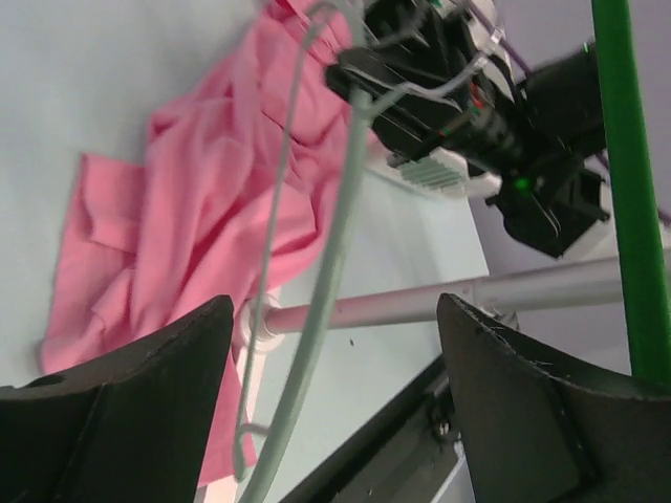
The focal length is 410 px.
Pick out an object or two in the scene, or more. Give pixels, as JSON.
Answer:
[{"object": "pale green hanger", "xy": [325, 283]}]

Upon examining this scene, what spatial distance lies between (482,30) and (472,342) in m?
0.250

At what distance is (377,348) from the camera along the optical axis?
563mm

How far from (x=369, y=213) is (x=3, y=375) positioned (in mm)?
456

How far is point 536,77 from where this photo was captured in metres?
0.276

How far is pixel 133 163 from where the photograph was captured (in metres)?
0.356

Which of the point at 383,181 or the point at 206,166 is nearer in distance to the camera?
the point at 206,166

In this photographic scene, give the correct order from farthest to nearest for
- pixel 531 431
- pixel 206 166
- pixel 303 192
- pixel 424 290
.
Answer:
pixel 303 192
pixel 206 166
pixel 424 290
pixel 531 431

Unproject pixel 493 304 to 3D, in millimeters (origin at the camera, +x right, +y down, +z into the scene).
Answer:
(88, 29, 229)

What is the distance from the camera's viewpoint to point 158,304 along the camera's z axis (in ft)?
1.071

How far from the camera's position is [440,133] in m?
0.248

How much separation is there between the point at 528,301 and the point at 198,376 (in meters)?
0.172

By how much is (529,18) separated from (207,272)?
78.9cm

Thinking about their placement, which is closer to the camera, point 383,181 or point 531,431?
point 531,431

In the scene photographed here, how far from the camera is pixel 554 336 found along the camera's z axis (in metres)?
0.879

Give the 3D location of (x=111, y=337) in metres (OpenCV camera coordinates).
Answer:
(-0.174, 0.065, 0.311)

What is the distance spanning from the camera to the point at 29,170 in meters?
0.307

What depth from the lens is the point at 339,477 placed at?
46.8 centimetres
